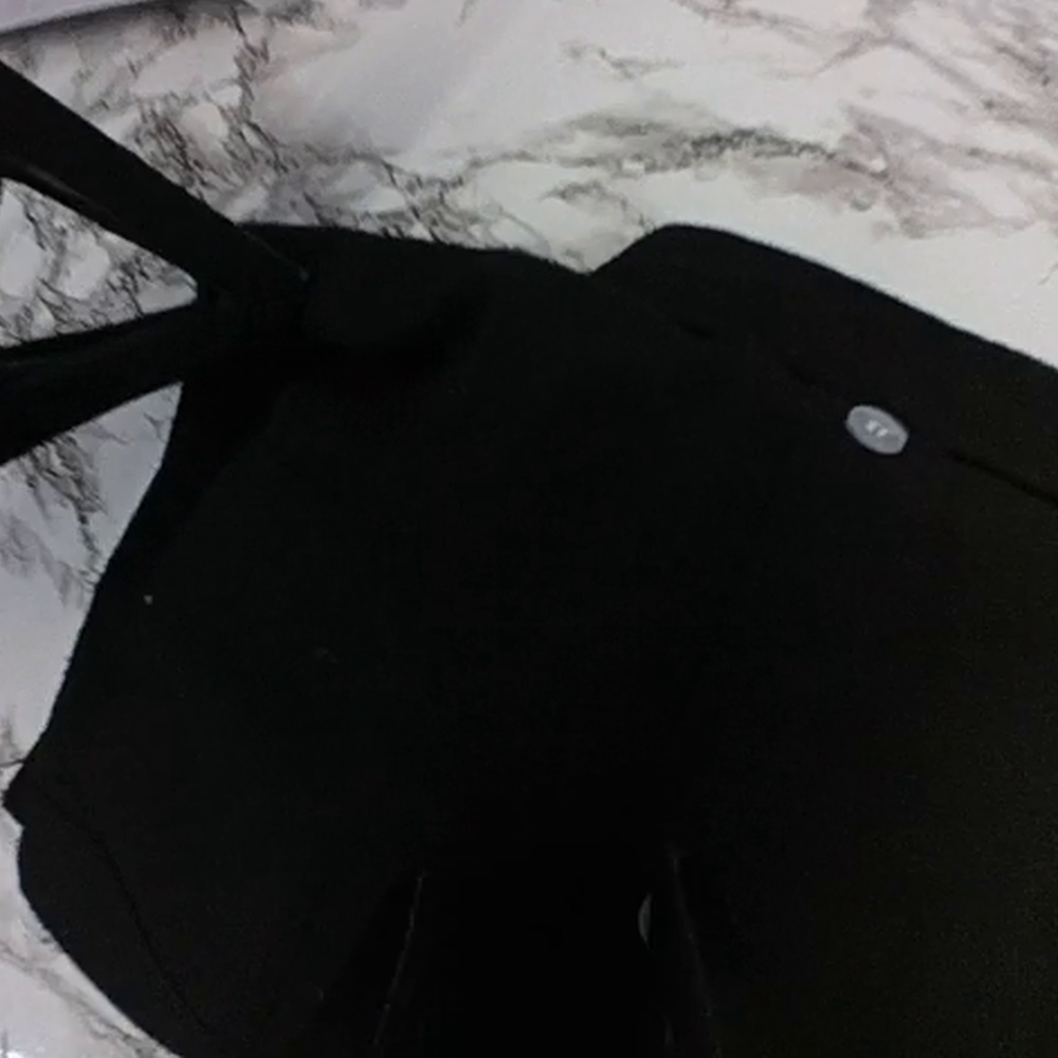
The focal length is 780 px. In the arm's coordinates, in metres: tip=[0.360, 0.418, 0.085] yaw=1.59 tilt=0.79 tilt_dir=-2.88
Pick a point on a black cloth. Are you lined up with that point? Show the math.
Black cloth: pixel (522, 596)
Spot straight below the gripper: (574, 860)
Gap right in the picture ~ -0.010 m
Gap up in the picture ~ 0.051 m
Picture right, in the arm's axes = (cos(yaw), sin(yaw)) = (cos(1.59), sin(1.59)) = (-0.019, 1.000)
Picture up, in the arm's axes = (-sin(yaw), cos(yaw)) = (-1.000, -0.019)
Move = gap right * picture right + gap up * picture up = -0.010 * (-0.019, 1.000) + 0.051 * (-1.000, -0.019) = (-0.051, -0.011) m
Goal = tip + move = (0.360, 0.418) + (-0.051, -0.011) = (0.309, 0.407) m
Length of the move = sqrt((-0.051)**2 + (-0.011)**2) = 0.052 m
Lined up (within 0.02 m)? 0.052 >= 0.02, so no
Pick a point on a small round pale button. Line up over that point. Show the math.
Small round pale button: pixel (872, 427)
Spot straight below the gripper: (574, 860)
Gap right in the picture ~ 0.065 m
Gap up in the picture ~ 0.083 m
Picture right, in the arm's axes = (cos(yaw), sin(yaw)) = (cos(1.59), sin(1.59)) = (-0.019, 1.000)
Picture up, in the arm's axes = (-sin(yaw), cos(yaw)) = (-1.000, -0.019)
Move = gap right * picture right + gap up * picture up = 0.065 * (-0.019, 1.000) + 0.083 * (-1.000, -0.019) = (-0.084, 0.063) m
Goal = tip + move = (0.360, 0.418) + (-0.084, 0.063) = (0.276, 0.481) m
Length of the move = sqrt((-0.084)**2 + 0.063**2) = 0.105 m
Lined up already (within 0.02 m)? 0.105 >= 0.02, so no
